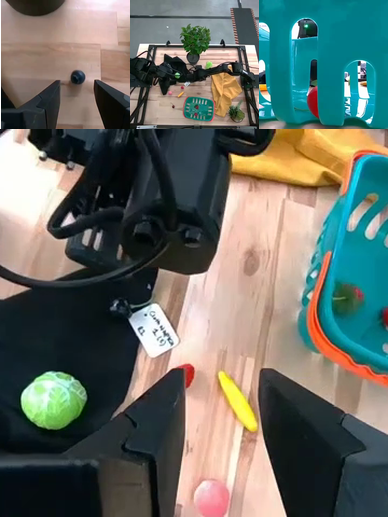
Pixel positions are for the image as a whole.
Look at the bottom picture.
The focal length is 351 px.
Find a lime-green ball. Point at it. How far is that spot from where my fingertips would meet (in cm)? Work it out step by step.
Where the fingertips would meet: at (228, 387), depth ≈ 11.0 cm
Lime-green ball: at (53, 400), depth ≈ 28.9 cm
Ahead = object depth - fingertip depth = 28.9 - 11.0 = 17.9 cm
Right of the fingertips ≈ -12.9 cm
Down from the fingertips ≈ 4.3 cm
Distance = sqrt(ahead^2 + right^2 + down^2) = sqrt(17.9^2 + (-12.9)^2 + 4.3^2) = 22.5 cm
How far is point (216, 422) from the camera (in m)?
0.350
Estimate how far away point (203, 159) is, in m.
0.184
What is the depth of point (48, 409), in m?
0.287
